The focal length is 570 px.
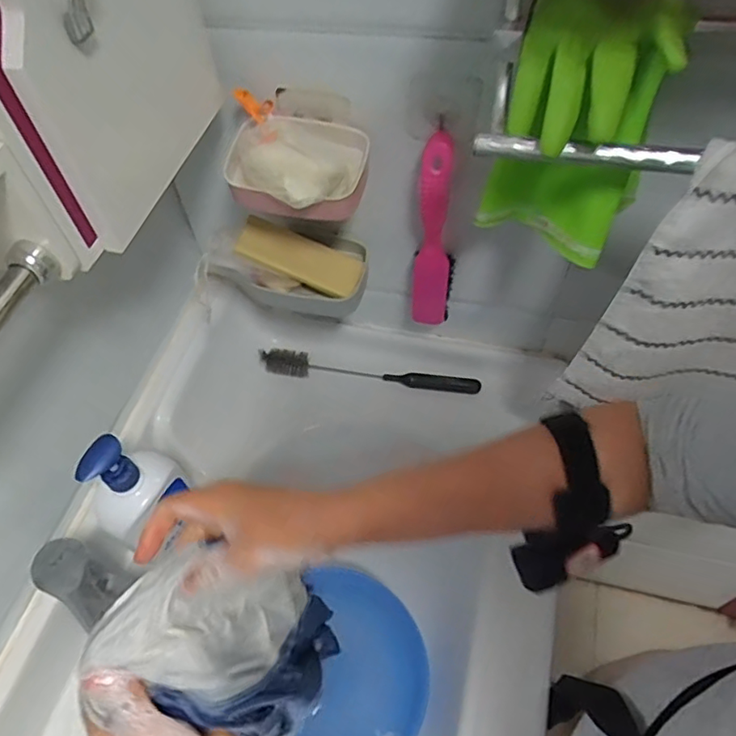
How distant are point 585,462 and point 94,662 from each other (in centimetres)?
31.0

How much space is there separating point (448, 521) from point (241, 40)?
43.4 centimetres

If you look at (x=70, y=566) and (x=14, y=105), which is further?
(x=70, y=566)

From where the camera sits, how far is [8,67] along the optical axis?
311 mm

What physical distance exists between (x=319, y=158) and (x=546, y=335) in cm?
37.5

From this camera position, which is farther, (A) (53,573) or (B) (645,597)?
(B) (645,597)

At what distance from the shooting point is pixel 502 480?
0.36 m

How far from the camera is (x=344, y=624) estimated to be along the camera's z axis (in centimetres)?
65.0

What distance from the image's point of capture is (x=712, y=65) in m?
0.44

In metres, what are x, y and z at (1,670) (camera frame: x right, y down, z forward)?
(-0.332, 0.274, 0.500)

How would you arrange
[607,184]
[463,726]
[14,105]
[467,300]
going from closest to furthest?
[14,105]
[607,184]
[463,726]
[467,300]

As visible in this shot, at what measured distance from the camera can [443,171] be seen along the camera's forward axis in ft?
1.73

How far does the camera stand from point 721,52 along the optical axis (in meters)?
0.43

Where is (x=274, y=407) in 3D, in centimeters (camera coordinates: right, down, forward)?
(-12.2, 5.2, 74.4)

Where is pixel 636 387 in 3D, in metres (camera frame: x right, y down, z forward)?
(0.244, 0.018, 0.527)

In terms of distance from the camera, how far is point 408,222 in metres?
0.63

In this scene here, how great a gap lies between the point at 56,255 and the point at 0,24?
12.9 centimetres

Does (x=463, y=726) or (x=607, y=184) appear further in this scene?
(x=463, y=726)

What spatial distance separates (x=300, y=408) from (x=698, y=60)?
53.4 cm

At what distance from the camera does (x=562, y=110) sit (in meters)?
0.40

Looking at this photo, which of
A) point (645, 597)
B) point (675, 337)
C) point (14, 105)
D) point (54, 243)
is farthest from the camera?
point (645, 597)

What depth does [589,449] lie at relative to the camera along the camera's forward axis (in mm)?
366

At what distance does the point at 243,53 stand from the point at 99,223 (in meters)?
0.22
